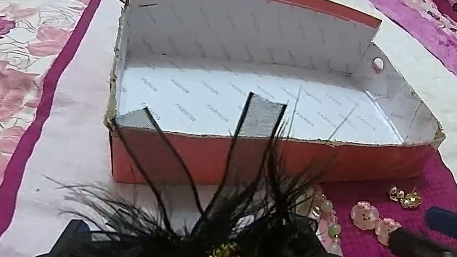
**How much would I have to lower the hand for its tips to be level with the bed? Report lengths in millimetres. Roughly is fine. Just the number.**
38

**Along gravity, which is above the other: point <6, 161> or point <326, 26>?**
point <326, 26>

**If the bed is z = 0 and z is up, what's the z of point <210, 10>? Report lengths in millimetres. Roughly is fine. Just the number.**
50

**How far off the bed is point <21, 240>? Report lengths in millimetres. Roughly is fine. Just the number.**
0

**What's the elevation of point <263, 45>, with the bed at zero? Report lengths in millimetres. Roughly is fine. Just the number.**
16

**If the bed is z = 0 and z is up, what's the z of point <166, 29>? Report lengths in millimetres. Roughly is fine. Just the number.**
26

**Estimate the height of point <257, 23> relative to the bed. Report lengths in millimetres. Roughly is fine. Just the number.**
41

